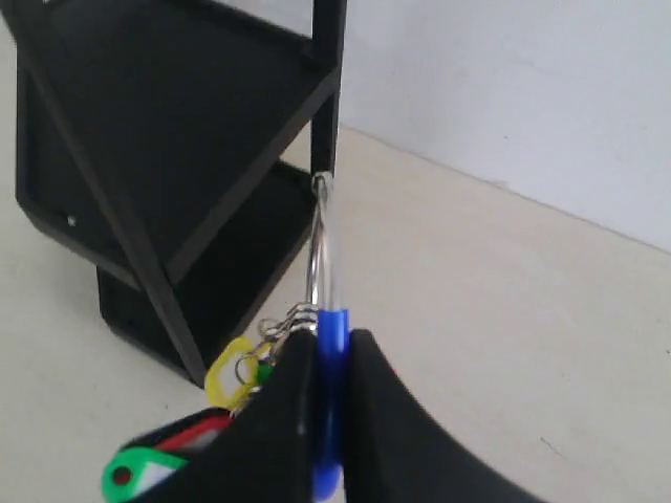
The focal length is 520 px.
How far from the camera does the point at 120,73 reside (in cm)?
37.1

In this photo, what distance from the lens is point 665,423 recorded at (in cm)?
42.3

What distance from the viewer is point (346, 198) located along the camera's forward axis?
557 millimetres

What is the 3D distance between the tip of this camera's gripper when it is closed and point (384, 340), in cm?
35.2

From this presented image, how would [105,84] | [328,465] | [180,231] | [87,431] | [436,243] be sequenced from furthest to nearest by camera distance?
[436,243], [87,431], [105,84], [180,231], [328,465]

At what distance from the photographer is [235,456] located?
69mm

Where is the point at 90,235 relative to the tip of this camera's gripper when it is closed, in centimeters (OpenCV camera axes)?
(-13.7, -2.9, 17.5)

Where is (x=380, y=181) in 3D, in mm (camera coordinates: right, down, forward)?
(51, -54, 572)

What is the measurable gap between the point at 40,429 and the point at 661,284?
1.848 ft

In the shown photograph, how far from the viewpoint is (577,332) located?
470 millimetres

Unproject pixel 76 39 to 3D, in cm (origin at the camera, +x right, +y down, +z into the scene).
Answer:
(-19.2, -14.2, 38.9)

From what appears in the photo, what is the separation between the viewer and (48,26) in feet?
0.562

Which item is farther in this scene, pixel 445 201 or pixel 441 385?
pixel 445 201

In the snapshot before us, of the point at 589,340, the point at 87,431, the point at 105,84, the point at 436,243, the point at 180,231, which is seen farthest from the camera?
the point at 436,243

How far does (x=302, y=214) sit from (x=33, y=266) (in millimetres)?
261

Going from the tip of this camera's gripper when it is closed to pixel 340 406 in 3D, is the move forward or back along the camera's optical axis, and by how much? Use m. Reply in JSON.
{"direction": "back", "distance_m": 0.027}

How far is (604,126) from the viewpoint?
0.457 metres

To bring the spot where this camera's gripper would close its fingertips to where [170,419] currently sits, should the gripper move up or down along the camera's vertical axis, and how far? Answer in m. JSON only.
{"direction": "down", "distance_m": 0.121}

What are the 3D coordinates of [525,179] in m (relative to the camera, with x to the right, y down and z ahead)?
(0.201, -0.053, 0.544)

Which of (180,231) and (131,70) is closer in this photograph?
(180,231)

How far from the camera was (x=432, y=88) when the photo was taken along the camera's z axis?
1.689 feet

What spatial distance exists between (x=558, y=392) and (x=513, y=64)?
11.15 inches

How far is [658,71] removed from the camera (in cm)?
40.1

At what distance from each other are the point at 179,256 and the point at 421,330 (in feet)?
0.833

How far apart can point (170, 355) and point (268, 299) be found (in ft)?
0.336

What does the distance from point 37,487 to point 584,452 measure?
1.373 feet

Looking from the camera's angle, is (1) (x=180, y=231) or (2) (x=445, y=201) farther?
(2) (x=445, y=201)
